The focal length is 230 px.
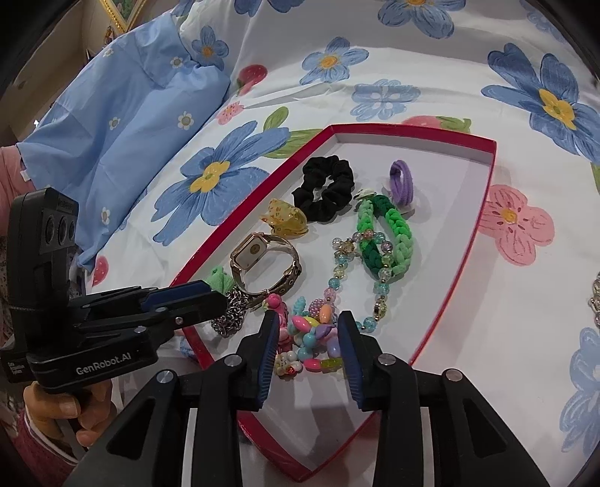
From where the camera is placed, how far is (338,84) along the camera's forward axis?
31.3 cm

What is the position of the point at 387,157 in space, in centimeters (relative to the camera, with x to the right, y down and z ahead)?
(8.8, -10.7, 22.0)

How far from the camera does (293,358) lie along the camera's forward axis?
0.133 metres

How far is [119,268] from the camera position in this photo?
0.315 meters

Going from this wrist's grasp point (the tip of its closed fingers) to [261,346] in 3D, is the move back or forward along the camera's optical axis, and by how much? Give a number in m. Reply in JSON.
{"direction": "back", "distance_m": 0.041}

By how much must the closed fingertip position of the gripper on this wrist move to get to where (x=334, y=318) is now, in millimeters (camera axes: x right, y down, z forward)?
(17, 1, 9)

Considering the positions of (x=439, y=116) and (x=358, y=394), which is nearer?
(x=358, y=394)

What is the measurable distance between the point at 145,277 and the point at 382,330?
299 mm

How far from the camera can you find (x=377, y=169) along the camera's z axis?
0.706ft

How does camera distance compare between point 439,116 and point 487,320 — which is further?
point 439,116

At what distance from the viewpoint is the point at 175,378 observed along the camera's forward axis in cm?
6.6

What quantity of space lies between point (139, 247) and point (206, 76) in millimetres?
511

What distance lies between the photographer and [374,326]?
0.430 feet

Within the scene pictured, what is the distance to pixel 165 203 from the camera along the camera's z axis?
0.371m

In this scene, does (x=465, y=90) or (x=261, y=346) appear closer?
(x=261, y=346)

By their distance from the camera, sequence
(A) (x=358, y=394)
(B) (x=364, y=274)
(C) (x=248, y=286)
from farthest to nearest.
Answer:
(C) (x=248, y=286) → (B) (x=364, y=274) → (A) (x=358, y=394)

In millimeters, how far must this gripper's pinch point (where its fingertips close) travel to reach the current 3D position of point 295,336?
19

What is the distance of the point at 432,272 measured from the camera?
136mm

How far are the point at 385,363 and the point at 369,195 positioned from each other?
14.6 centimetres

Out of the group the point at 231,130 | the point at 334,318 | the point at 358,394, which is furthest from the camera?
the point at 231,130

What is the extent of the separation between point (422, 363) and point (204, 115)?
674 millimetres

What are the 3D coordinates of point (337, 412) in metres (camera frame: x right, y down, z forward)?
(0.019, 0.089, 0.110)

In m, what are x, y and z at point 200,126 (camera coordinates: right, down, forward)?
(-0.276, -0.347, 0.499)

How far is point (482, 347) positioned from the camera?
97 mm

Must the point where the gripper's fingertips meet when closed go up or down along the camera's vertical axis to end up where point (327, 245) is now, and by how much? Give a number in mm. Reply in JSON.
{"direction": "up", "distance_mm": 46}

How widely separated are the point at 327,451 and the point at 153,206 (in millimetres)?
485

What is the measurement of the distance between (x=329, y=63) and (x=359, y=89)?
0.115 meters
